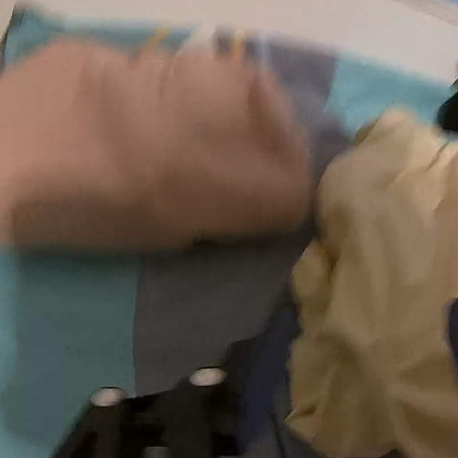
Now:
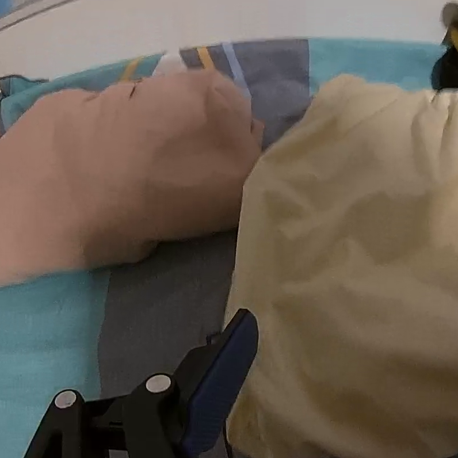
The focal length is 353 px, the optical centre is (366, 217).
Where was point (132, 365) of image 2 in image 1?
[173, 360]
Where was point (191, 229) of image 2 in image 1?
[238, 228]
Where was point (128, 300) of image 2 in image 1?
[165, 292]
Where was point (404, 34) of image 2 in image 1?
[423, 69]
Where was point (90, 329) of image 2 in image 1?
[121, 319]
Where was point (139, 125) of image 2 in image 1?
[185, 105]
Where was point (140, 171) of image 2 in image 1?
[193, 158]
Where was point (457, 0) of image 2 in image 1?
out of view
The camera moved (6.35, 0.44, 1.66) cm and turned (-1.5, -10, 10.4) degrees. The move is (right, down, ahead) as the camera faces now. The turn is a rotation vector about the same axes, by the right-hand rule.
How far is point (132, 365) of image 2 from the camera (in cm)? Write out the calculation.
Same point in image 1: (173, 360)
Lens distortion: too large to triangulate
Depth by eye ≈ 13.1 cm
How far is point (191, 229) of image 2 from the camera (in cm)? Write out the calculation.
Same point in image 1: (238, 228)
Lens distortion: too large to triangulate
Depth by eye ≈ 18.4 cm
